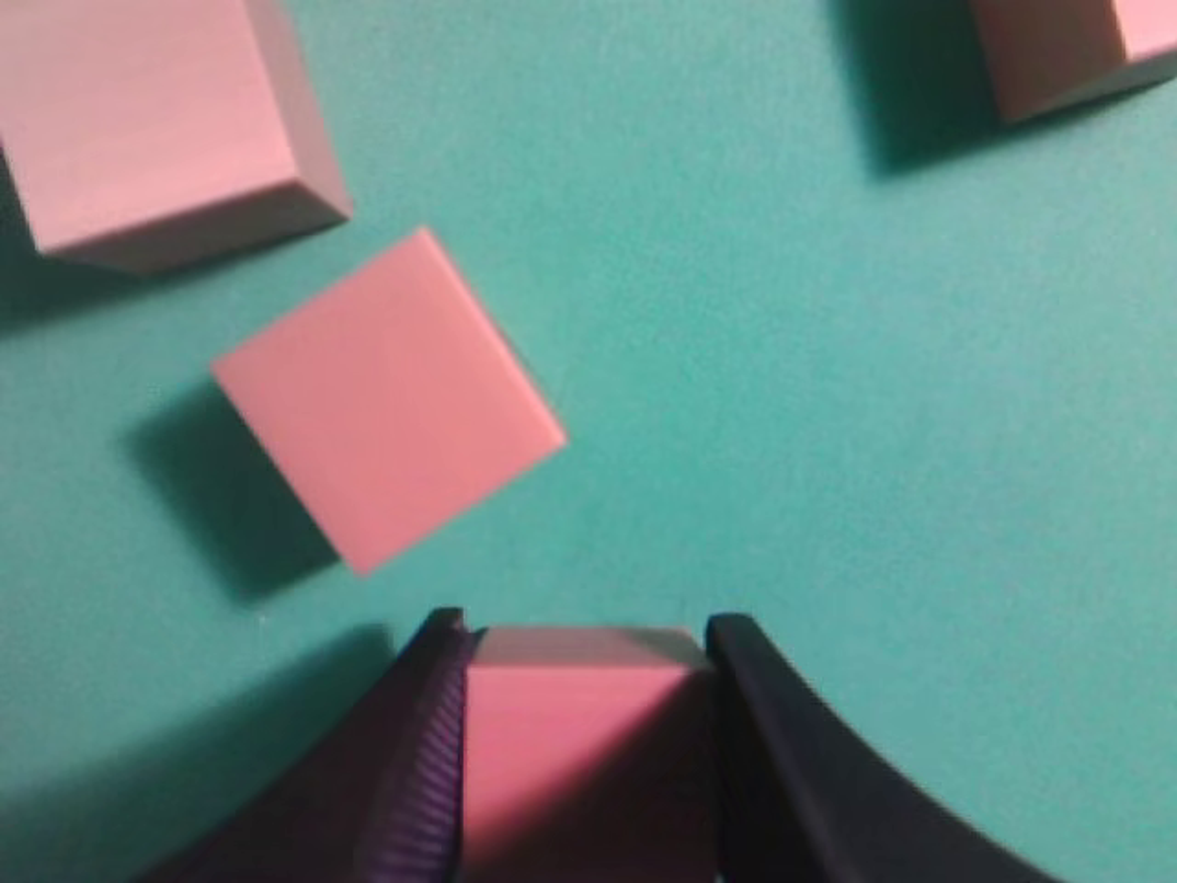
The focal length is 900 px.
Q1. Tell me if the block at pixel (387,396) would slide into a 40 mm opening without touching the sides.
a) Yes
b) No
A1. a) Yes

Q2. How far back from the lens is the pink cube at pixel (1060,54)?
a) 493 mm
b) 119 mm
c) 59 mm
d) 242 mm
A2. b) 119 mm

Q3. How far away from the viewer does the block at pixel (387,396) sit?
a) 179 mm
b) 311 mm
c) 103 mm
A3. c) 103 mm

